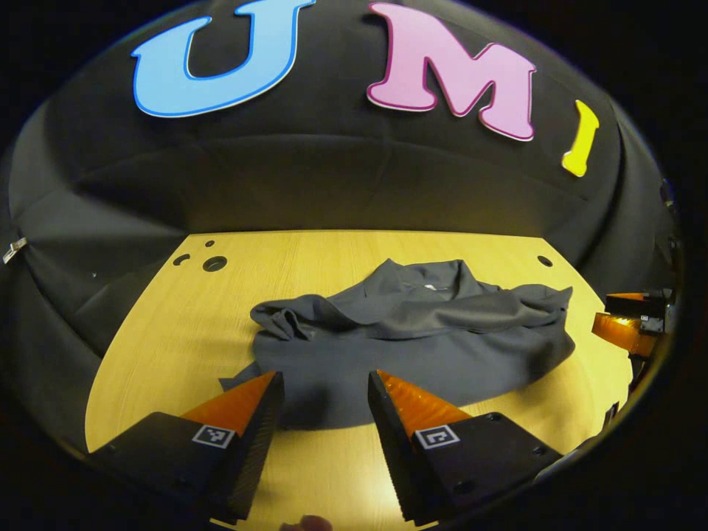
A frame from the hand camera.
The grey garment at [416, 346] — depth?
11.9 in
Between the bunched sleeve at [287, 318] and the spot at [327, 410], how far is it?
5.5 in
I want to know how far the spot at [327, 410] is from the camera.
8.4 in
Which is at a greater distance from the camera, the wooden table at [172, 346] or the spot at [154, 311]?
The spot at [154, 311]
please estimate depth for the bunched sleeve at [287, 318]
11.3 in
Estimate the camera's range to the spot at [205, 366].
9.7 in
If I'm looking through this camera, how far away is the spot at [445, 288]?
15.8 in
In this picture, how far from the camera is the spot at [224, 352]?
10.8 in
